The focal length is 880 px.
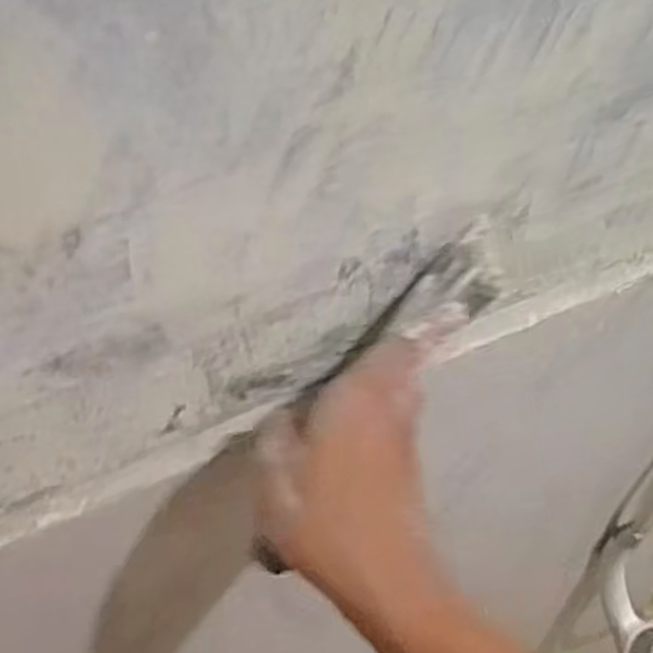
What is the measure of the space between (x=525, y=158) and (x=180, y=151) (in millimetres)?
179

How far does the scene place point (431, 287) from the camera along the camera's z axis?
44.1 centimetres

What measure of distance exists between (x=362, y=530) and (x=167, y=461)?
131 millimetres

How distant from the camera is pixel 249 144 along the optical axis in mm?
335

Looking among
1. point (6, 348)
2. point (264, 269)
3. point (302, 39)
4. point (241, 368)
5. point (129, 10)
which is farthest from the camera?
point (241, 368)

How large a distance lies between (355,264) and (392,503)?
11.4 centimetres

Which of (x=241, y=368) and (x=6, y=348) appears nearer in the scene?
(x=6, y=348)

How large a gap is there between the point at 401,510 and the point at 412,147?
0.512 feet

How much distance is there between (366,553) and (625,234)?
263 millimetres

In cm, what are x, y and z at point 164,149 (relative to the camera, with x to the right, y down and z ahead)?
(-5.9, -6.5, 31.9)

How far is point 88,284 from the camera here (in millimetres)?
348

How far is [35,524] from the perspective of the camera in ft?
1.413

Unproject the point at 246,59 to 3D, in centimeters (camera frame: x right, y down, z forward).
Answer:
(-2.9, -9.4, 30.9)

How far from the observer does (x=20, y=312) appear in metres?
0.341

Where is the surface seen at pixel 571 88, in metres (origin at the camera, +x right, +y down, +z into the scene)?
(0.111, -0.108, 0.398)

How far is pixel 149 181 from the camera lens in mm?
327

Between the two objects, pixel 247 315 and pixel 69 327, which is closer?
pixel 69 327

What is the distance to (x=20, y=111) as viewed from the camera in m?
0.282

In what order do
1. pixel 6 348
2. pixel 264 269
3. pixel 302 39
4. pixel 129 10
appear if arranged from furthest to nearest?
pixel 264 269 > pixel 6 348 > pixel 302 39 > pixel 129 10

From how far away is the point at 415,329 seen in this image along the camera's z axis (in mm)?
431

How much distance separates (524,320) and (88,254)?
26.9 centimetres

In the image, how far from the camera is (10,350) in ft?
1.161
